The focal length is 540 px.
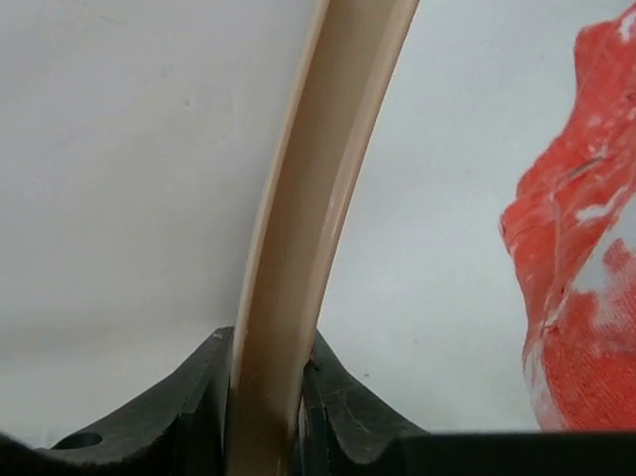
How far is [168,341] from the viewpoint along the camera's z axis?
76.3cm

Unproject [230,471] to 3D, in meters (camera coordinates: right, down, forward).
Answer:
(-0.020, 0.055, 0.121)

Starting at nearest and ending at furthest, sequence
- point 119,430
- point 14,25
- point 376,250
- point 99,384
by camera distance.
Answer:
point 119,430 < point 376,250 < point 14,25 < point 99,384

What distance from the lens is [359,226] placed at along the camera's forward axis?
54.5 cm

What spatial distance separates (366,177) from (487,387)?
267 millimetres

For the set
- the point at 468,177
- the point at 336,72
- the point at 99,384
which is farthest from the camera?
the point at 99,384

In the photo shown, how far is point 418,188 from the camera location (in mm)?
474

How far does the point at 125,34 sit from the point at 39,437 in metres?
0.546

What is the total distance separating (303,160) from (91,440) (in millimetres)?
70

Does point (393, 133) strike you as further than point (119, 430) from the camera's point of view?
Yes

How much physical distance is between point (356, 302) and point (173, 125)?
363mm

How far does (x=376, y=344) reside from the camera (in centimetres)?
46.6

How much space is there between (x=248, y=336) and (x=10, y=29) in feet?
2.125

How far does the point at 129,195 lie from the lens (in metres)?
0.696

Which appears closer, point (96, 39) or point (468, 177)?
point (468, 177)

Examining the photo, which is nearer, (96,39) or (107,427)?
(107,427)

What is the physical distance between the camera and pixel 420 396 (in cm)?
40.3

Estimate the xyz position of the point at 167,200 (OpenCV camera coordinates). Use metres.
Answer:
(-0.205, -0.050, 0.719)

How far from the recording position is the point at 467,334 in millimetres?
379

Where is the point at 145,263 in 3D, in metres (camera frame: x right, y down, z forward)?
(-0.238, 0.035, 0.724)

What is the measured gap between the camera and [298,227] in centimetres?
11.8

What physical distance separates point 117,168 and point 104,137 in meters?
0.041

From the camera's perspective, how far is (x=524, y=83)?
397 mm
